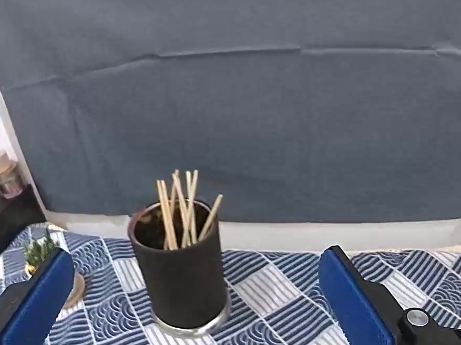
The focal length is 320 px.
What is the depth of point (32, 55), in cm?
53.1
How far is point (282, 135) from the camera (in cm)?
48.2
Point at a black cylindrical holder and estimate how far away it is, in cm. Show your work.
Location: (185, 281)
Edge pixels: (143, 275), (222, 263)
Size in the image = √((222 - 143)² + (275 - 263)²) = 80 px
True size ≈ 9.6 cm
Depth = focal length × true size / size in the image = 320 × 9.6 / 80 = 38.4 cm
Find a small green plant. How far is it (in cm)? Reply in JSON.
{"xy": [36, 250], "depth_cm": 43.9}
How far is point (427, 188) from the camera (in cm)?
45.0
